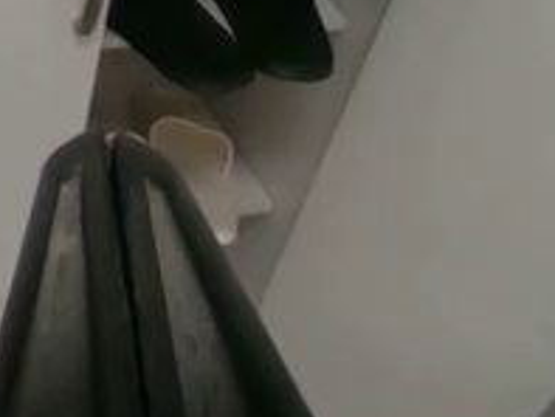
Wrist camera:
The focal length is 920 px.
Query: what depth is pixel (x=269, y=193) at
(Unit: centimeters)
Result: 74.9 centimeters
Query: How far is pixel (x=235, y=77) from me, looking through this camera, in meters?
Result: 0.547 meters
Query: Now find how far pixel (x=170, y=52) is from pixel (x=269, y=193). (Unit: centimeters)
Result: 23.2 centimeters
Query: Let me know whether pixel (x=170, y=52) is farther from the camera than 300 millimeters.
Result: Yes
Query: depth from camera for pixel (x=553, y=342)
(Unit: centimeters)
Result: 59.3 centimeters
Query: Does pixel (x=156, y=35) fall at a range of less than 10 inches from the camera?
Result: No
